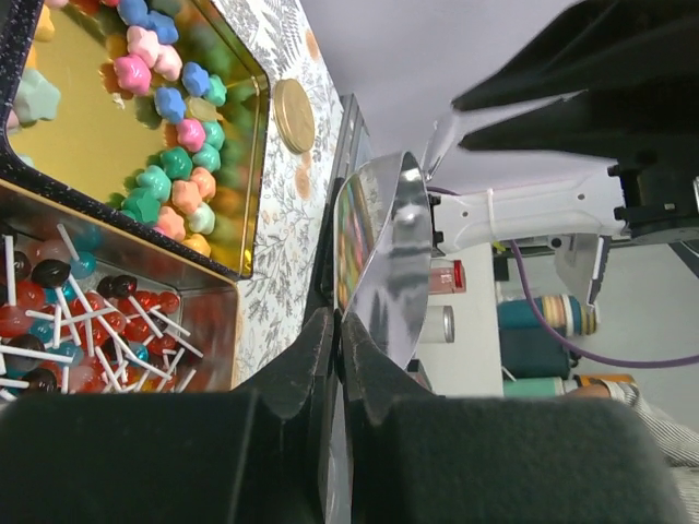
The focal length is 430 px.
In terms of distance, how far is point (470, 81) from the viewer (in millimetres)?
688

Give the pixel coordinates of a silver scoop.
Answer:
(377,251)

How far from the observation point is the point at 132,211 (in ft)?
0.807

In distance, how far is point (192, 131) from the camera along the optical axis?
0.989ft

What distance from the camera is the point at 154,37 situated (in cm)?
26.9

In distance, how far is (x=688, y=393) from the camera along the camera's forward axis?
2.297 meters

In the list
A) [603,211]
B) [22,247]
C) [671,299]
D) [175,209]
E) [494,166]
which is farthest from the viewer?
[671,299]

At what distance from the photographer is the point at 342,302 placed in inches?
5.57

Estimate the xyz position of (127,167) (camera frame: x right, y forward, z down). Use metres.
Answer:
(-0.132, 0.262, -0.061)

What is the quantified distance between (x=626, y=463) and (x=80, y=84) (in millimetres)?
286

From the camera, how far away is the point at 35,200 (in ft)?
0.535

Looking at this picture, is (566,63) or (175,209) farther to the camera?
(175,209)

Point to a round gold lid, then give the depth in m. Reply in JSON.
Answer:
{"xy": [293, 115], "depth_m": 0.482}

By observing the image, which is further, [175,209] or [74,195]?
[175,209]

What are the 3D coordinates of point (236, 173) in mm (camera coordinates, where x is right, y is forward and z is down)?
(-79, 324, -70)

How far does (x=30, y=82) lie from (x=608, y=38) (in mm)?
256

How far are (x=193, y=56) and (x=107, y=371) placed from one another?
23.3cm

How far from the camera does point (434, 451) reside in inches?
1.22

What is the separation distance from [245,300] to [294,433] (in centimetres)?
34.0
